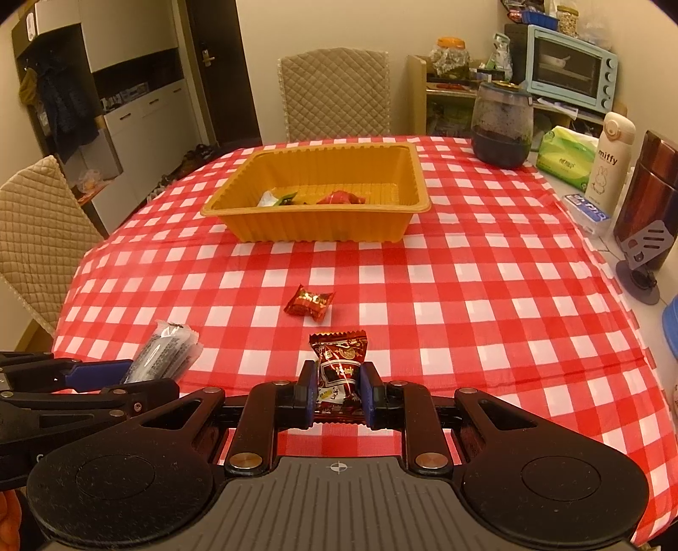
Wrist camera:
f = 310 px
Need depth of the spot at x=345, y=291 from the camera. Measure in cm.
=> 33.6 cm
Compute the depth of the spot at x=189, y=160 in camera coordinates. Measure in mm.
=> 2558 mm
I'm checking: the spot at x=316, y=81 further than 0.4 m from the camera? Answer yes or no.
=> Yes
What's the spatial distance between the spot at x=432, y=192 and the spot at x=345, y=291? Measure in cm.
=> 24.9 cm
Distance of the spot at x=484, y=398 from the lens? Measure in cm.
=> 8.2 cm
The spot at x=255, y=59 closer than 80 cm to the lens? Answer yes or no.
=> No
